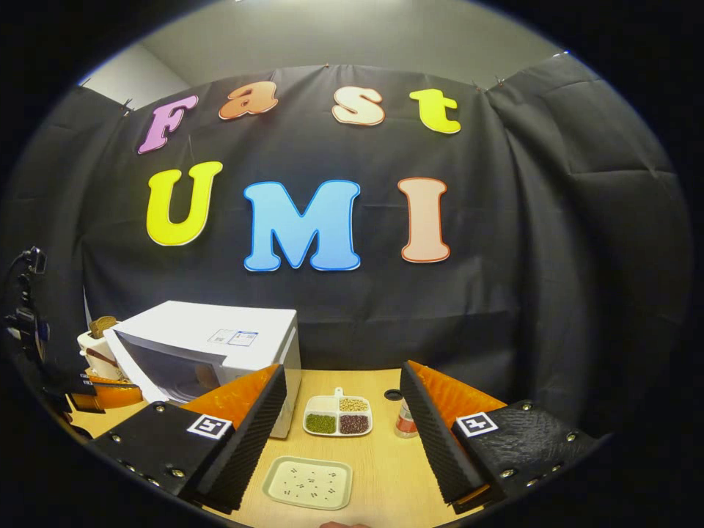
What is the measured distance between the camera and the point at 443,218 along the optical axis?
65.7 cm

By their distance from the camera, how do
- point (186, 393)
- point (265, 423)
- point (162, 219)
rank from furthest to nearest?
point (162, 219), point (186, 393), point (265, 423)

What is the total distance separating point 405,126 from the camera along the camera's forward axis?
0.65 meters

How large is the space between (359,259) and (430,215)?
0.851ft

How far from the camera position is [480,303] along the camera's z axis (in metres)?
0.65

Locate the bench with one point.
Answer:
[385,469]

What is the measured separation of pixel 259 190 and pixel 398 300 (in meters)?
0.55

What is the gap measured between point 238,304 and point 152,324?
289mm

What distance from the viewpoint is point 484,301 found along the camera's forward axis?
64.7cm

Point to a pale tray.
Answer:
(308,482)

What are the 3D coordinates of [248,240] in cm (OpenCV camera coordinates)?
(-29.4, -7.9, 62.0)

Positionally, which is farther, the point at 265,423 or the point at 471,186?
the point at 471,186

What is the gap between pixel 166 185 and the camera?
56.4 cm

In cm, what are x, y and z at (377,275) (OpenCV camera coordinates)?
(7.1, 3.6, 65.3)

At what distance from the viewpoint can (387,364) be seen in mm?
655

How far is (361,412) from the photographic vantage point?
44.1cm

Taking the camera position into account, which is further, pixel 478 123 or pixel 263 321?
pixel 478 123

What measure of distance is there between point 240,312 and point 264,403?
493 millimetres

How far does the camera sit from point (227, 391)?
0.09m
